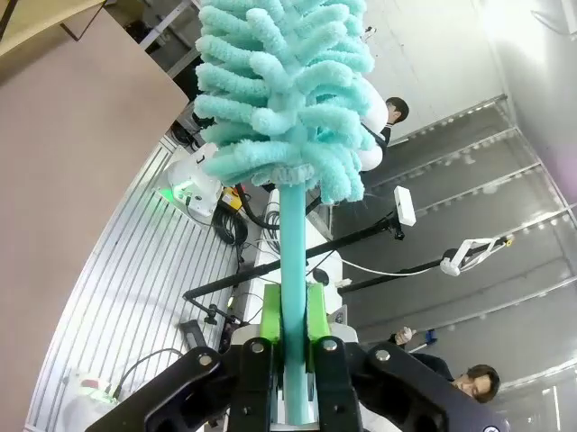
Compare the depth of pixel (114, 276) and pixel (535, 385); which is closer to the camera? pixel (114, 276)
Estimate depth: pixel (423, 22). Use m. 2.68 m
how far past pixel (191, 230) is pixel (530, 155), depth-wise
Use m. 1.67 m
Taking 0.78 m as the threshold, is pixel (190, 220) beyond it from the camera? yes
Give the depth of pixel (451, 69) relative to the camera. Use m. 2.94 m
